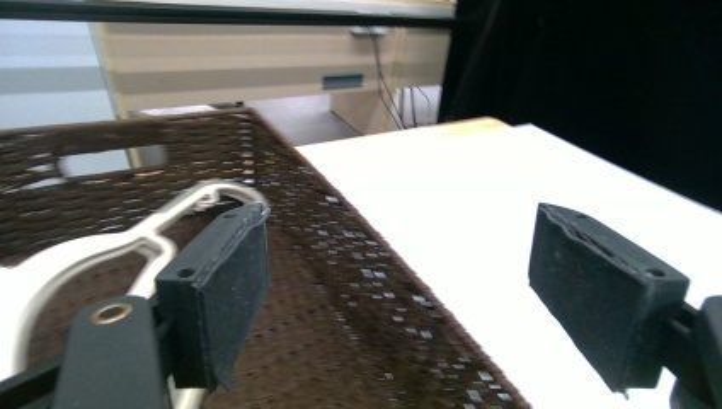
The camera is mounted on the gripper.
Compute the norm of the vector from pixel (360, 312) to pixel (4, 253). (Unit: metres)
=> About 0.323 metres.
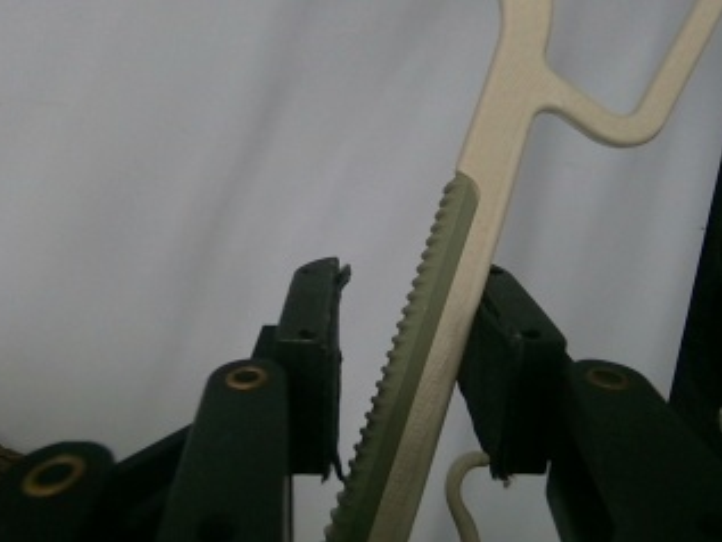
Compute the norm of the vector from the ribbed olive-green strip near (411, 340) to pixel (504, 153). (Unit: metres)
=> About 0.040 metres.
